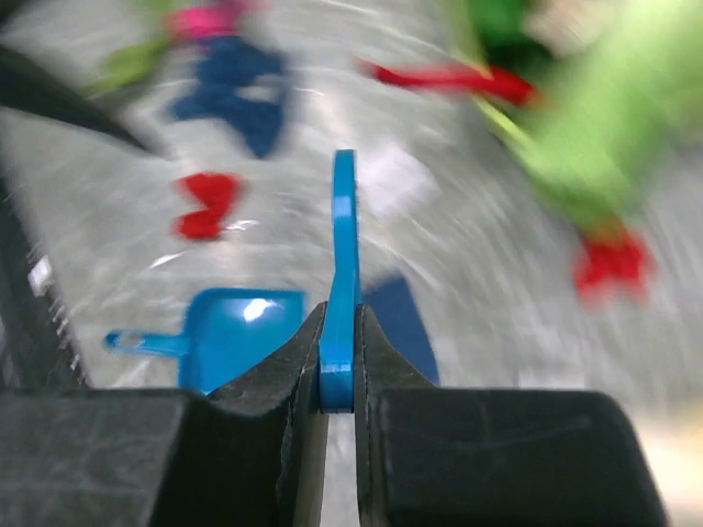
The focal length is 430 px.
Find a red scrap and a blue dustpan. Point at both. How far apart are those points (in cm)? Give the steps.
Red scrap: at (215, 191), depth ~ 43.0 cm
Blue dustpan: at (235, 328), depth ~ 42.6 cm
Difference in the image plane ~ 13.8 cm
Depth difference = 43.0 - 42.6 = 0.4 cm
Straight-line distance = sqrt(difference in the image plane**2 + depth difference**2) = sqrt(13.8**2 + 0.4**2) = 13.8 cm
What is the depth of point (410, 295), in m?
0.421
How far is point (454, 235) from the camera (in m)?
0.428
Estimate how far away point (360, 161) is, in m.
0.438
